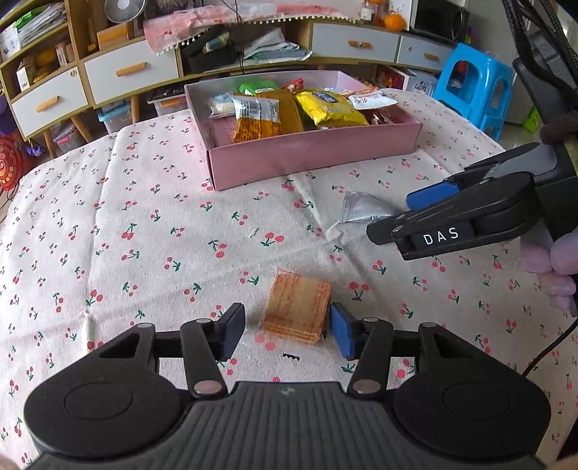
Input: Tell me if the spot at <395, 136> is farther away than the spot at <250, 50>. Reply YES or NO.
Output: NO
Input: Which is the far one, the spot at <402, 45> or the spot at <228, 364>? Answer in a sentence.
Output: That's the spot at <402, 45>.
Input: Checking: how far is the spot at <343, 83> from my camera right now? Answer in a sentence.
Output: That's 37.5 cm.
